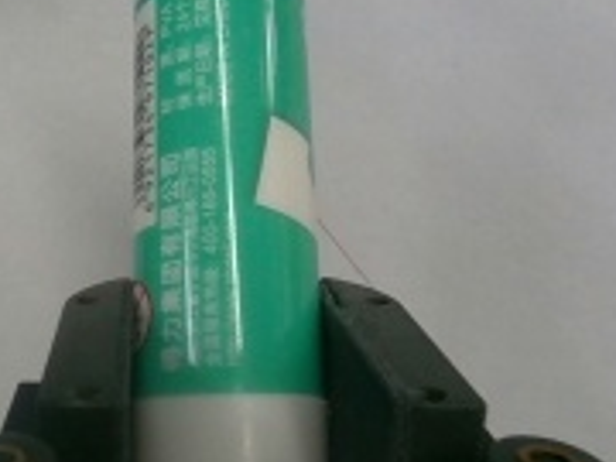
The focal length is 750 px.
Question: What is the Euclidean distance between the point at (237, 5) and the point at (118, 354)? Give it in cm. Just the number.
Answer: 5

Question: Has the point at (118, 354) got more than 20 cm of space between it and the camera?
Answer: No

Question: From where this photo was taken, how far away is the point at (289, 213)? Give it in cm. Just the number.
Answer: 9

